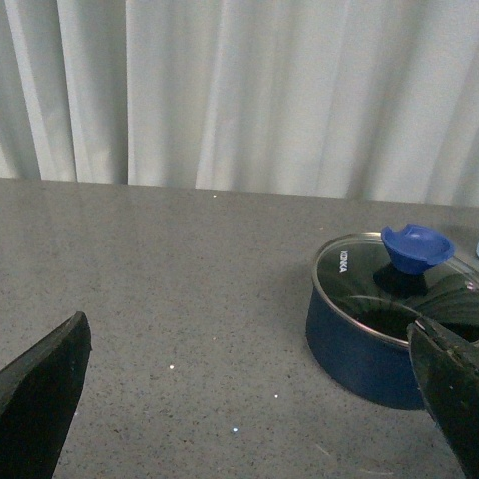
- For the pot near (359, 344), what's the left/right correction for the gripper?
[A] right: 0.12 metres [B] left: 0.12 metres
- A
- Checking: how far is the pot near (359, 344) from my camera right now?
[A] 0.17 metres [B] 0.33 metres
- B
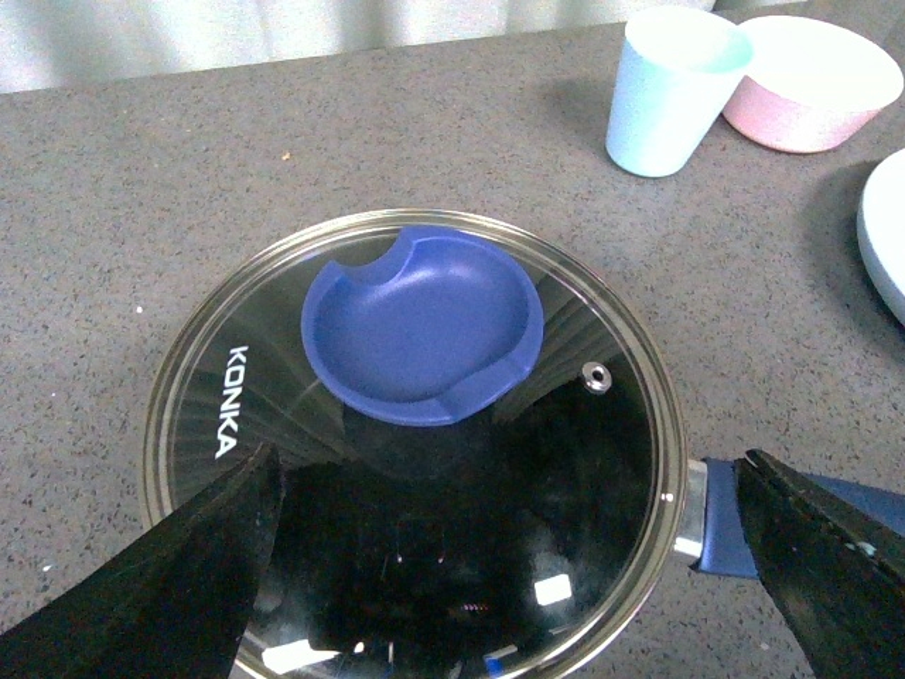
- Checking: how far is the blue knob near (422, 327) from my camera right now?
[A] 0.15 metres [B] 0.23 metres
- A
